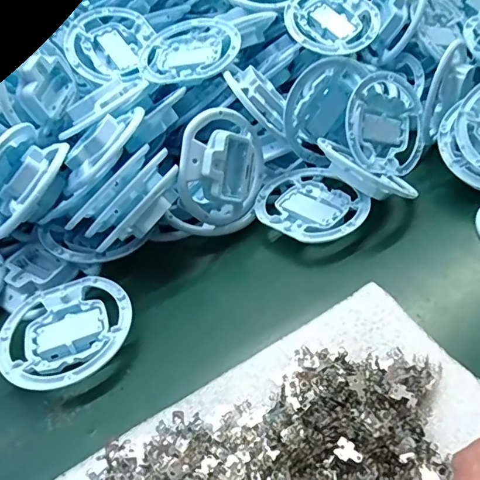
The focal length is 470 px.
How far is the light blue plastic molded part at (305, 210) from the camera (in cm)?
44.6
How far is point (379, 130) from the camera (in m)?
0.468
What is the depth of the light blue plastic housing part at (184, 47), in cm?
48.2
